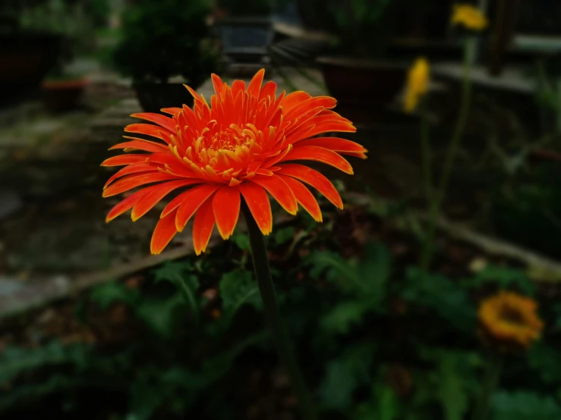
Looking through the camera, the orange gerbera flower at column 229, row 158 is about 26.4 cm away.
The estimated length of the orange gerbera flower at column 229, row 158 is 10.2 cm.
